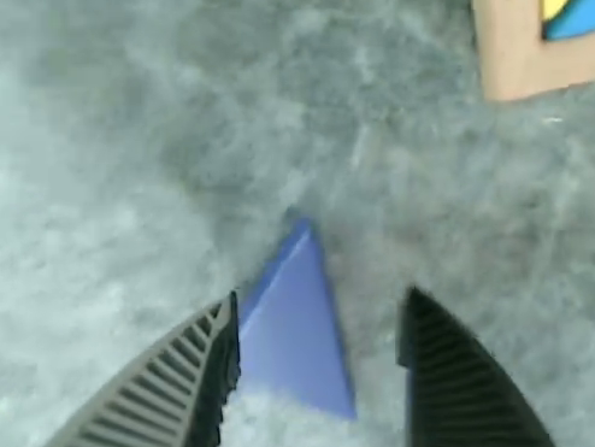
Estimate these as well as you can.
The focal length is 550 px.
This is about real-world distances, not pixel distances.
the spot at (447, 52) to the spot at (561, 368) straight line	10.3 cm
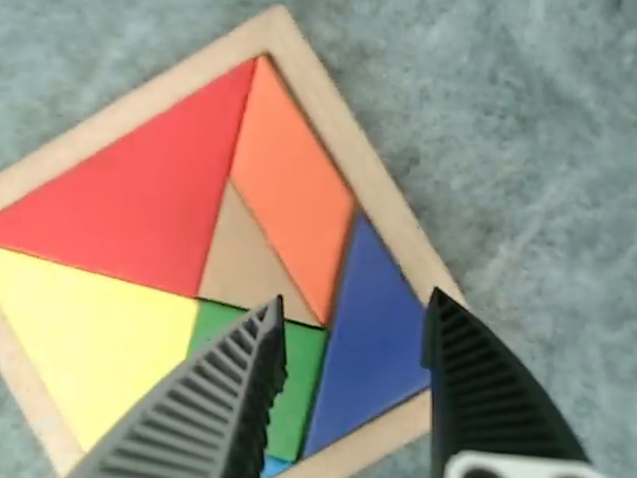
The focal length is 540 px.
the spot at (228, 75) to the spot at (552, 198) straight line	9.2 cm
